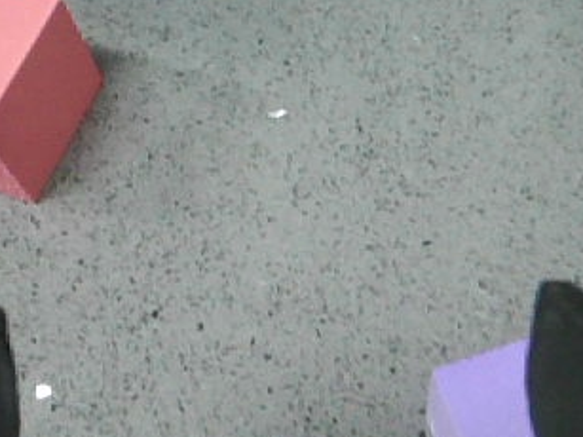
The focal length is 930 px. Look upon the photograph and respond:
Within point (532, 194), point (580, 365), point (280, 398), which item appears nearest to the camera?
point (580, 365)

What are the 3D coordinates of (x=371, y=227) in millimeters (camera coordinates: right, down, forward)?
(30, 3, 356)

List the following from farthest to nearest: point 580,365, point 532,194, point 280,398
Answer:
point 532,194, point 280,398, point 580,365

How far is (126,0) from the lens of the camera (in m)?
0.411

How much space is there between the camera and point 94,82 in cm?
38.5

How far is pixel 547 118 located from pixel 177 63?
0.505 ft

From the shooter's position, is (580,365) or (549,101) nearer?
(580,365)

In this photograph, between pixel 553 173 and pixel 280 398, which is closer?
pixel 280 398

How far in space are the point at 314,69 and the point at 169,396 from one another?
0.471 feet

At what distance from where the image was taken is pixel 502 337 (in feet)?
1.101

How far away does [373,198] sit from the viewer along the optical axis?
361 millimetres

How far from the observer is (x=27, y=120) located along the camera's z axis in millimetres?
346

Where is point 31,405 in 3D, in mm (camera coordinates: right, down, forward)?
(-92, 66, 340)

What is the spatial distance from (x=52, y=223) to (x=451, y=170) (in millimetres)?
157

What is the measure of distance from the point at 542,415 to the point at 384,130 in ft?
0.859

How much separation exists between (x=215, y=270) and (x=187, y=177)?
4.2cm

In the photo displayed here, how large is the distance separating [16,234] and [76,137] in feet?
0.153

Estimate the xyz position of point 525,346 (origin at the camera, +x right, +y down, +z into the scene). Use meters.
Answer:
(0.065, 0.035, 0.271)

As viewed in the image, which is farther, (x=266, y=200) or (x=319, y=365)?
(x=266, y=200)

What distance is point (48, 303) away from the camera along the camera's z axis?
355 millimetres

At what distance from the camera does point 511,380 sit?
0.880ft

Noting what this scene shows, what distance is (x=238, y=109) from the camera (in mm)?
383

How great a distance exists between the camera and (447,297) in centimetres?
34.3
